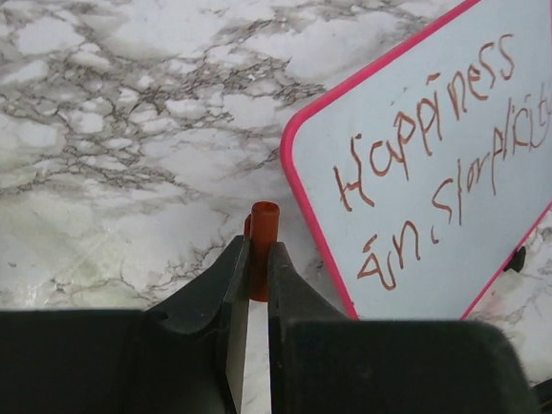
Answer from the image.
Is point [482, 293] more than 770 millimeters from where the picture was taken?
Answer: No
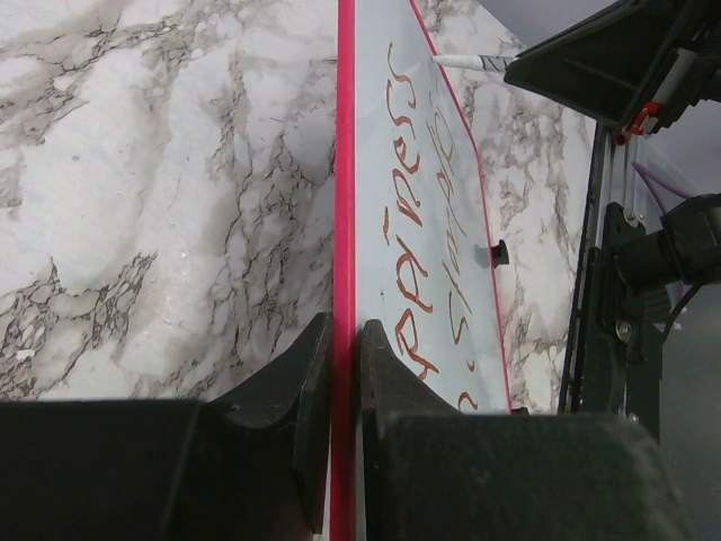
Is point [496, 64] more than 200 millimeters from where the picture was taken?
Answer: Yes
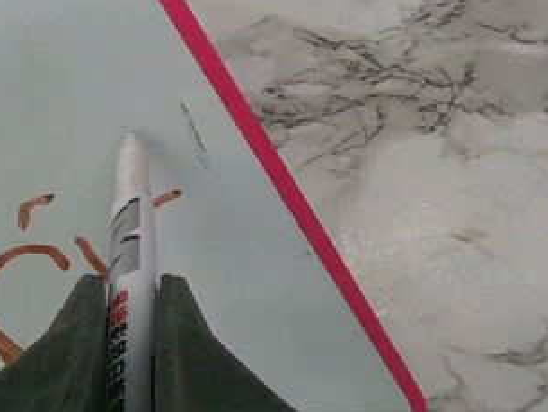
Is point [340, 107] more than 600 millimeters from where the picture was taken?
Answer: No
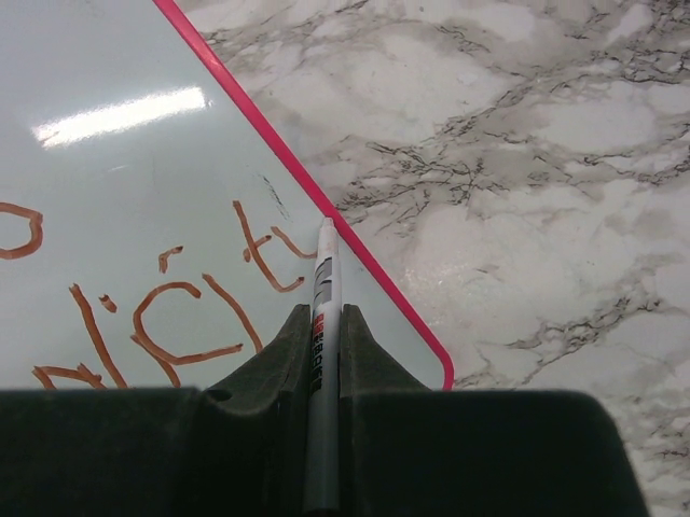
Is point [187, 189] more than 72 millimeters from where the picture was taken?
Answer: Yes
